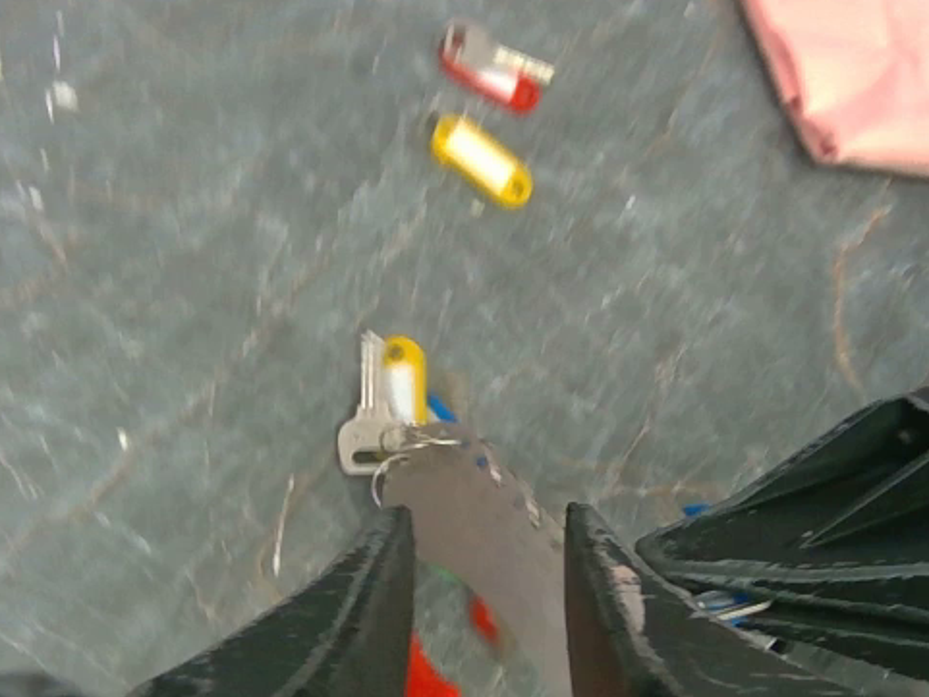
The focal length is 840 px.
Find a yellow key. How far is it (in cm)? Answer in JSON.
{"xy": [470, 153], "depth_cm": 35.1}
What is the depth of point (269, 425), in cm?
29.4
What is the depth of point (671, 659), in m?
0.081
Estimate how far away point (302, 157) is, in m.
0.327
